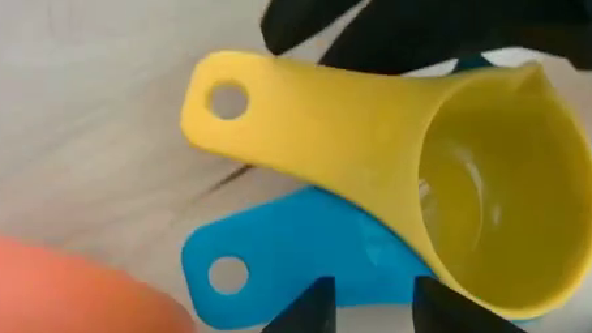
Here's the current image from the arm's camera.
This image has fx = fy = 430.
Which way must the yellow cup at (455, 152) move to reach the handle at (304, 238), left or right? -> Left
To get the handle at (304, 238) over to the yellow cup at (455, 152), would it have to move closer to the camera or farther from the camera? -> Farther
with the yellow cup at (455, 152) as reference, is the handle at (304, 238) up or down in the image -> Down
